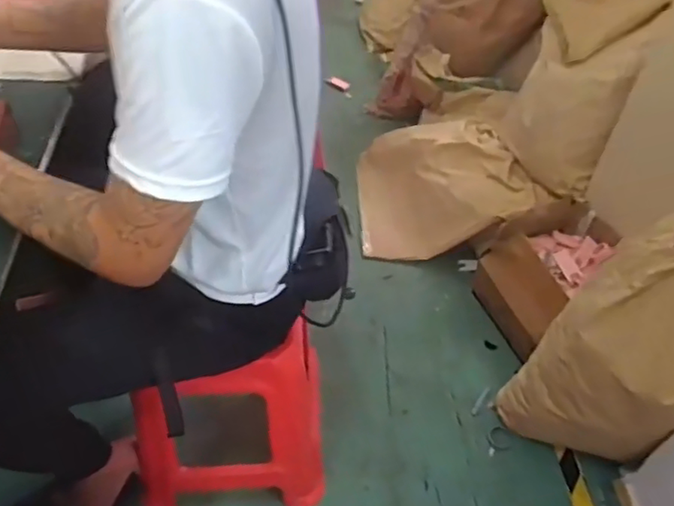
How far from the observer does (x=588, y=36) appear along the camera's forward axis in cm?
150.4

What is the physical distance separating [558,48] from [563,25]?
0.176 feet

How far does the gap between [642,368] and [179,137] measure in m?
0.846

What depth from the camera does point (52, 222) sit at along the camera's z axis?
0.629 m

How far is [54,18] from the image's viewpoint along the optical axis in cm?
81.7

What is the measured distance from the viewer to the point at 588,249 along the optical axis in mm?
1422

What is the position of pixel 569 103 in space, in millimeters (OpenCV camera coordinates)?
(600, -378, 1561)

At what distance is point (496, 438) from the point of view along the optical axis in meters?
1.280

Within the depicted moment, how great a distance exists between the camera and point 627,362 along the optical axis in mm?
982

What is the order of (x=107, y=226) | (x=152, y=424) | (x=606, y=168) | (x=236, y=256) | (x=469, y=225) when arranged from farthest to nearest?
(x=469, y=225)
(x=606, y=168)
(x=152, y=424)
(x=236, y=256)
(x=107, y=226)

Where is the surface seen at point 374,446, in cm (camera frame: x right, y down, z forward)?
(8.2, 41.5, 123.5)

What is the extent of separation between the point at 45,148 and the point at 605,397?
0.952 m

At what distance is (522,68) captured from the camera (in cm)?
192.6

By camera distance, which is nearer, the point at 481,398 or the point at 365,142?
the point at 481,398

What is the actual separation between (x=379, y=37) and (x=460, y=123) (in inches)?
39.80

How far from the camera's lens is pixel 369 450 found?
1.232 metres

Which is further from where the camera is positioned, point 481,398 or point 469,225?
point 469,225

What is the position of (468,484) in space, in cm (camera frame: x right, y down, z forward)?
(27.8, 48.8, 120.1)

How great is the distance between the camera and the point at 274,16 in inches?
21.21

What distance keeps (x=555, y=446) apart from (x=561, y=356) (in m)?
0.279

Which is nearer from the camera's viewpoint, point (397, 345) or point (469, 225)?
point (397, 345)

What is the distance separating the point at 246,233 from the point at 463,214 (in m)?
1.041

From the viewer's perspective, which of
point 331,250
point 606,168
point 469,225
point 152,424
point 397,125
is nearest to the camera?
point 331,250
